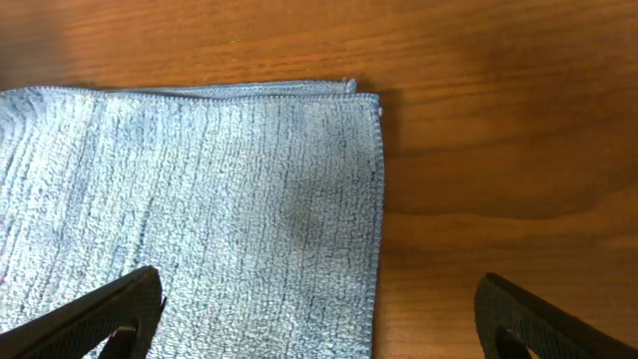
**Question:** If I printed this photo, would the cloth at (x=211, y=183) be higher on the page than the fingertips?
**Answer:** yes

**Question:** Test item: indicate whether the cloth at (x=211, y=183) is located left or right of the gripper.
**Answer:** left

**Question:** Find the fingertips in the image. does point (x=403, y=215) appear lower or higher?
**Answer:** higher

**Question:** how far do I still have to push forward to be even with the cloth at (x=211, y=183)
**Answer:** 0.089 m

